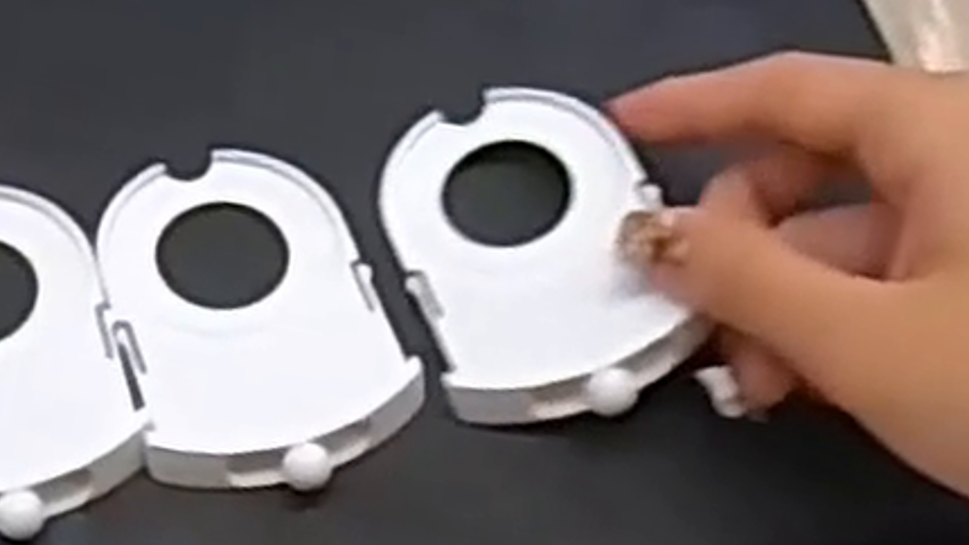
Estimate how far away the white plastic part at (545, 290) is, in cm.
36.0
